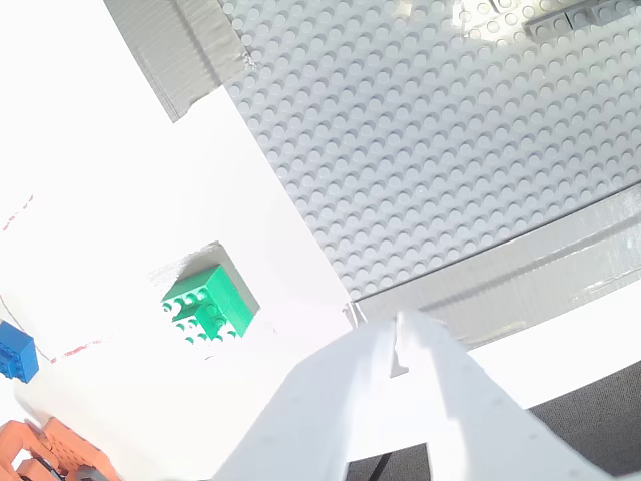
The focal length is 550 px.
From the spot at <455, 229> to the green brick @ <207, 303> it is 4.6 inches.
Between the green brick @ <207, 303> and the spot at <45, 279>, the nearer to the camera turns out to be the green brick @ <207, 303>.
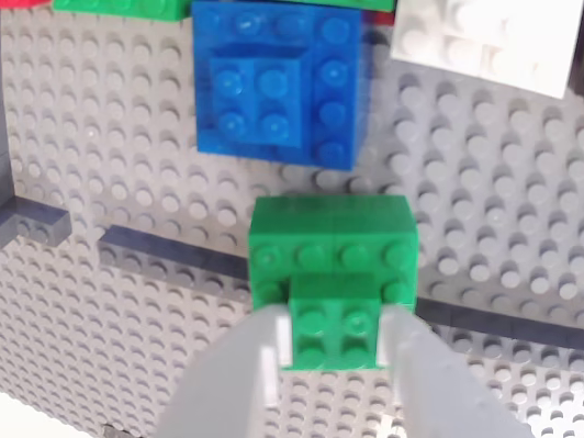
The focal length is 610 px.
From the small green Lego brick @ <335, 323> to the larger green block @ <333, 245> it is 0.6 inches.
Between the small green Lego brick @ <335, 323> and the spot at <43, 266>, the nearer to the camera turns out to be the small green Lego brick @ <335, 323>.
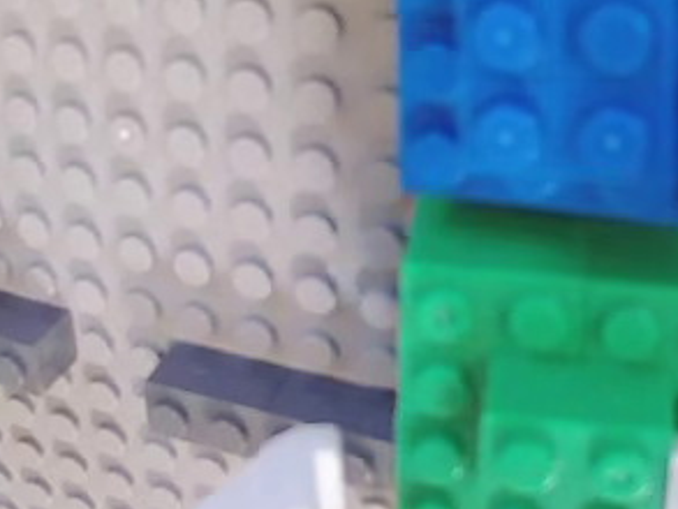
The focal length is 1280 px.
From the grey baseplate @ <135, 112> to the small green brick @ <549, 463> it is 2.7 inches.
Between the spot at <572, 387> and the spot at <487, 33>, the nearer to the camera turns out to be the spot at <487, 33>.
